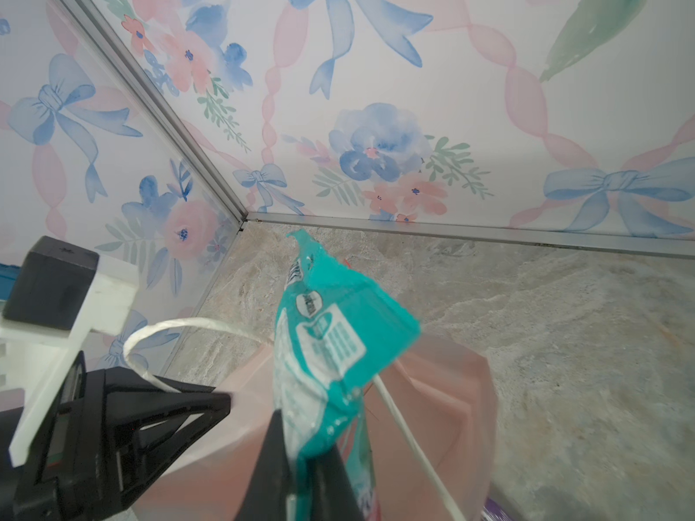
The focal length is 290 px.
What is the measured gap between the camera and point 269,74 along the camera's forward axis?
1.394 ft

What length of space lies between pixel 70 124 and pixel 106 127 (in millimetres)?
54

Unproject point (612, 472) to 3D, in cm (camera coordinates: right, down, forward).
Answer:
(25.8, 19.7, 33.8)

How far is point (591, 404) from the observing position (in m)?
0.37

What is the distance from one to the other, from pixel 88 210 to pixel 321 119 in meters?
0.42

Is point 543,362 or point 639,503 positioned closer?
point 639,503

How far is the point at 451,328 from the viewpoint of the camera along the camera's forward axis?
447 mm

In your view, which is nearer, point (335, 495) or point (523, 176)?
point (335, 495)

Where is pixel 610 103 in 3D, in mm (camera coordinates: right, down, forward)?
(268, -154, 355)

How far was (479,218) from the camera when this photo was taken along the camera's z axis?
0.53 metres

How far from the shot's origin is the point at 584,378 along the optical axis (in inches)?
15.08

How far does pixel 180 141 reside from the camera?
0.56 meters

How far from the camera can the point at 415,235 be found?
547 millimetres

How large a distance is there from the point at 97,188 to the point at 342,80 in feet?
1.46

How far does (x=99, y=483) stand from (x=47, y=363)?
0.06m

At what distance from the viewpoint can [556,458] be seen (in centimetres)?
35.1

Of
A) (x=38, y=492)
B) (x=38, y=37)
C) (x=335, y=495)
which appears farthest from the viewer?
(x=38, y=37)
